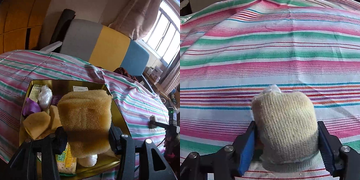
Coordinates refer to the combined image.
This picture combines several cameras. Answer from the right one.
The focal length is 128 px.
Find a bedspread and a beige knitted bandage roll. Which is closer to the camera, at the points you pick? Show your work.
Bedspread: pixel (287, 48), depth: about 19.3 cm
Beige knitted bandage roll: pixel (285, 123), depth: about 9.8 cm
Compare the depths: 9.8 < 19.3
Closer to the camera: beige knitted bandage roll
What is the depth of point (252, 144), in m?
0.094
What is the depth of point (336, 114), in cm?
14.4
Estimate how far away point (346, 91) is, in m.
0.158
